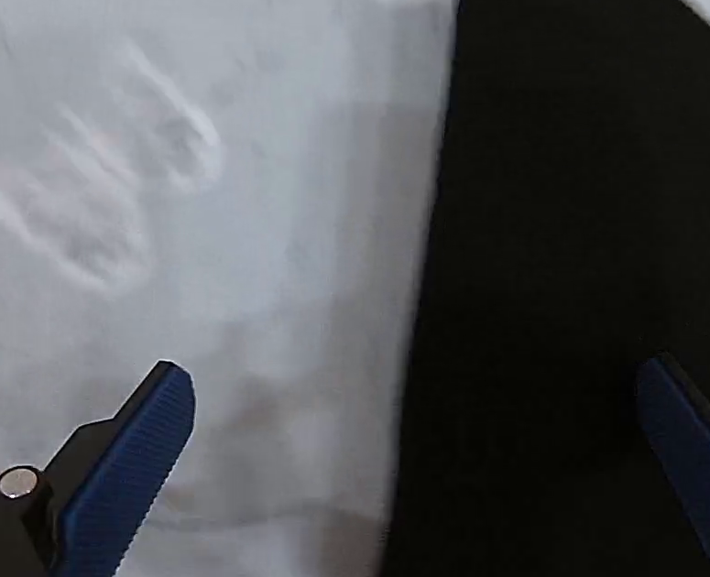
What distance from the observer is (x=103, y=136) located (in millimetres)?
157

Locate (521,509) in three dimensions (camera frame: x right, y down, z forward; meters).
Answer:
(0.041, 0.058, 0.132)

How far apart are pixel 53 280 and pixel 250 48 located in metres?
0.099

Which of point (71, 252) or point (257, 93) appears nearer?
point (71, 252)

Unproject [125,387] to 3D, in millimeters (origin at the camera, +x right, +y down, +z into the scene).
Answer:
(-61, 28, 141)

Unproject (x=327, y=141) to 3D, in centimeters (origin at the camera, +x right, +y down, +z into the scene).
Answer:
(-0.9, -4.6, 17.3)

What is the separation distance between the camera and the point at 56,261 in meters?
0.144

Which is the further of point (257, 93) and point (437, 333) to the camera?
point (257, 93)

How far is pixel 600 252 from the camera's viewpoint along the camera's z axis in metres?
0.150

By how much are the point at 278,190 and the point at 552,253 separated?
81 millimetres

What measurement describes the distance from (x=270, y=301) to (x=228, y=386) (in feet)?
0.086

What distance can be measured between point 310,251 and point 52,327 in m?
0.077

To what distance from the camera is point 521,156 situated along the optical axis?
0.158 metres

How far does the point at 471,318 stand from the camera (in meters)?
0.146

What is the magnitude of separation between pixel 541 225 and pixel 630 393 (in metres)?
0.054

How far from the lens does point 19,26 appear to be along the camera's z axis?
159 mm

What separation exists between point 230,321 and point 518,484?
0.284 ft

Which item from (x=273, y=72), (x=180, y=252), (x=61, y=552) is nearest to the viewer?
(x=61, y=552)

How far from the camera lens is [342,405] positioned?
15.2 centimetres

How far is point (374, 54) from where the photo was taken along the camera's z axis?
18.6 centimetres

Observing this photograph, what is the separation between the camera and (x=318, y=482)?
145mm

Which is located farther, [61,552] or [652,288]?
[652,288]

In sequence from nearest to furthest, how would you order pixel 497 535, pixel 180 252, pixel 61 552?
1. pixel 61 552
2. pixel 497 535
3. pixel 180 252
